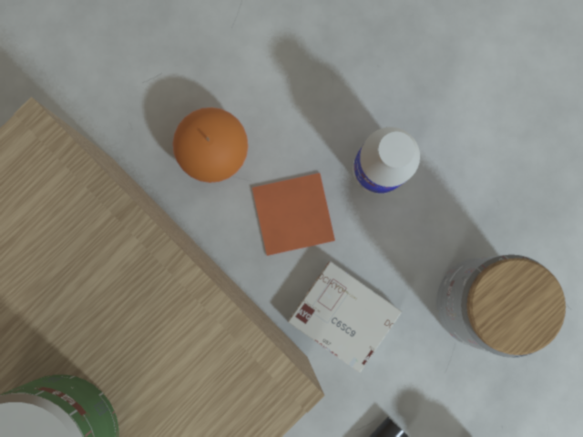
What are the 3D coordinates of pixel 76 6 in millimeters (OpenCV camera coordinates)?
(-208, -205, 936)

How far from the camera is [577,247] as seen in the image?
3.053ft

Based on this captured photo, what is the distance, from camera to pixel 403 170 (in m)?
0.819

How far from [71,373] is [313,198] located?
14.69 inches

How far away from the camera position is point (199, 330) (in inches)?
24.07

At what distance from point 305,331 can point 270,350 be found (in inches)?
11.23

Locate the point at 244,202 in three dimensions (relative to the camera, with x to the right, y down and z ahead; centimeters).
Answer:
(-4.5, -1.5, 92.7)

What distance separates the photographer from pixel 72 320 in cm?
61.0

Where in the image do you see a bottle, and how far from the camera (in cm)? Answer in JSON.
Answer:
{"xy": [385, 160], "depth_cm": 79.7}

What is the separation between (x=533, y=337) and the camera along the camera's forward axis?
0.777 meters

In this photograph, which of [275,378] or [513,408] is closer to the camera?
[275,378]

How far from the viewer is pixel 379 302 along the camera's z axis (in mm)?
897

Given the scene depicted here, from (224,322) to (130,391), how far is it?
0.073m

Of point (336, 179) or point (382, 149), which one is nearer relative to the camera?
point (382, 149)

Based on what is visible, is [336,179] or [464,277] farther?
[336,179]

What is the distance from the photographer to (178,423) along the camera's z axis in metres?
0.608

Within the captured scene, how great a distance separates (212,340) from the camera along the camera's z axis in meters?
0.611

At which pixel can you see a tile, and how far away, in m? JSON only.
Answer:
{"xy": [293, 214], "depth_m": 0.923}

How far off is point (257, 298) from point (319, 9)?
28.6 centimetres
